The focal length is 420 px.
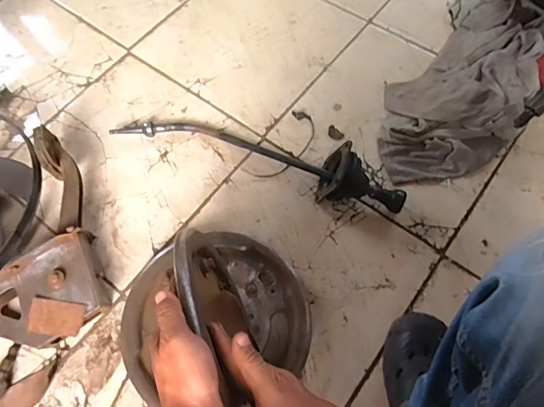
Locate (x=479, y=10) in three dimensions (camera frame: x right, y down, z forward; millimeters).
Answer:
(444, -414, 911)

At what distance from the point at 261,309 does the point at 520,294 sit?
0.421 metres

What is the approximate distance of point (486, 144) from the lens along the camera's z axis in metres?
0.816

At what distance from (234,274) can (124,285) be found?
0.649ft

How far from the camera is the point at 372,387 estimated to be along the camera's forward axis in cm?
67.1

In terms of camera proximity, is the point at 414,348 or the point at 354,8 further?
the point at 354,8

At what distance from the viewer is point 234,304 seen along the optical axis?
50.1cm

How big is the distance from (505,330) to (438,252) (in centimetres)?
40.5

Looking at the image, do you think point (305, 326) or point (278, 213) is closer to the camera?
point (305, 326)

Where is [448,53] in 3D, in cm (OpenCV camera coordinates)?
(37.2, -31.8, 90.1)

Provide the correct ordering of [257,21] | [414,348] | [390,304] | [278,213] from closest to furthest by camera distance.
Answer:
[414,348] → [390,304] → [278,213] → [257,21]

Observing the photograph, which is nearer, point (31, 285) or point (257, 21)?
point (31, 285)

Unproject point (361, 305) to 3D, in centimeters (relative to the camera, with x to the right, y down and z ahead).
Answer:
(15.0, 17.0, 72.1)

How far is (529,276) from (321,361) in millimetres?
408

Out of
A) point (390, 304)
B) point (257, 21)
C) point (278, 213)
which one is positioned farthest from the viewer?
point (257, 21)

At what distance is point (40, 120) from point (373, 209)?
70.4 cm

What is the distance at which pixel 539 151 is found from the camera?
825 mm

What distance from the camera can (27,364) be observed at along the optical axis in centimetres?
69.5

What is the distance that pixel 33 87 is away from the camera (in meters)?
0.906

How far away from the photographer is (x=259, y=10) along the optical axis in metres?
0.963

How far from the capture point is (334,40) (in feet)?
3.072

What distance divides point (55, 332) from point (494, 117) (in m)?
0.843

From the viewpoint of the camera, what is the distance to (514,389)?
1.138 ft
